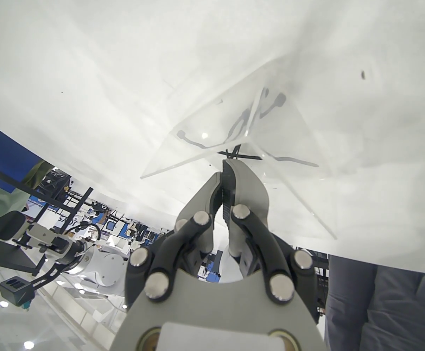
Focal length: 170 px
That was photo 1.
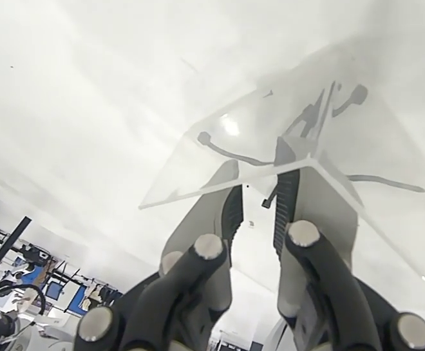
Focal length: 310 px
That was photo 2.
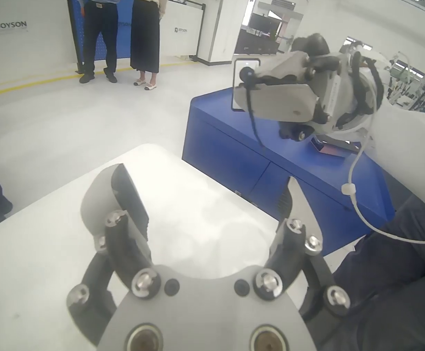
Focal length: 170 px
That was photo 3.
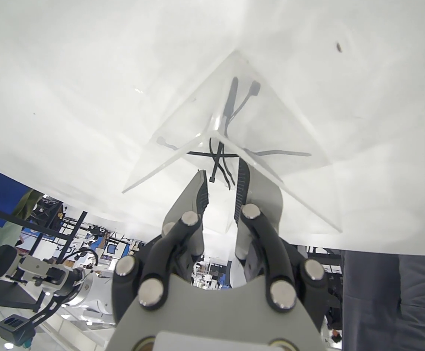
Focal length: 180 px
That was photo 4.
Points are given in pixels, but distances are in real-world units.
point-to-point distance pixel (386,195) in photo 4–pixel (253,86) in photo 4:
0.122 metres.
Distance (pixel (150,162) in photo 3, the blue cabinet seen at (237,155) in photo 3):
0.273 metres.
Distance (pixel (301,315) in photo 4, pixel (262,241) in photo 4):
0.027 metres.
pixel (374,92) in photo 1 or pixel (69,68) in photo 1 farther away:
Pixel (69,68) in photo 1.
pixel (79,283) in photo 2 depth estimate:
4.441 metres.
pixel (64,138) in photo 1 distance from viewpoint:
0.223 metres.
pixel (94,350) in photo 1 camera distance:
3.687 metres.
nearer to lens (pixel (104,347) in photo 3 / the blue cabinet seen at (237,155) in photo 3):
Pixel (104,347) in photo 3.
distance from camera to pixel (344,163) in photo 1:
0.093 metres.
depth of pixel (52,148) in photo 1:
0.291 metres.
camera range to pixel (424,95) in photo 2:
0.080 metres.
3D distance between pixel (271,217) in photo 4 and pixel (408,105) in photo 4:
0.072 metres.
